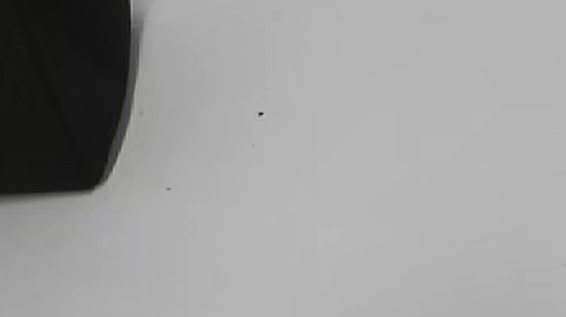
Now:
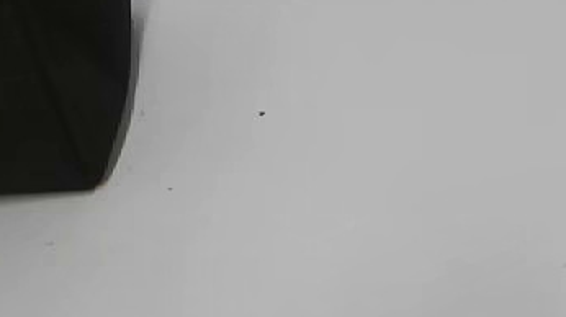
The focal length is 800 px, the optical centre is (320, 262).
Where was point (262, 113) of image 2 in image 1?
[261, 113]
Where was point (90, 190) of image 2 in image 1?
[89, 190]
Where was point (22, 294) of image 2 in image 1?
[21, 295]
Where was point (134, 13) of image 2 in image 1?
[134, 14]
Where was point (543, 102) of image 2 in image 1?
[542, 103]
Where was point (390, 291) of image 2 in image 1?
[389, 292]
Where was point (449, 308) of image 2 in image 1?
[448, 308]
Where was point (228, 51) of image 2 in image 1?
[227, 51]
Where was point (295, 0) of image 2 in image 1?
[294, 1]
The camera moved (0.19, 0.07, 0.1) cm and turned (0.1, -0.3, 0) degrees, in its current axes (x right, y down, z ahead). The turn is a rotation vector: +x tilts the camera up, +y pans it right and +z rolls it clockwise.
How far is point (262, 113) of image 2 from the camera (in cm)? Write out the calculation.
Match in image 1: (261, 113)
Lens distortion: small
Corrected for the turn = (261, 113) rotated by (-0.1, 0.3, 0) degrees = (265, 114)
Parallax in x = 265 - 262 = 3 px, too small to triangulate
Estimated depth: about 43.6 cm
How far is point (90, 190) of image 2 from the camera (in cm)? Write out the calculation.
Match in image 1: (89, 190)
Lens distortion: small
Corrected for the turn = (89, 190) rotated by (-0.1, 0.3, 0) degrees = (94, 192)
Parallax in x = 94 - 90 = 4 px, too small to triangulate
Estimated depth: about 42.1 cm
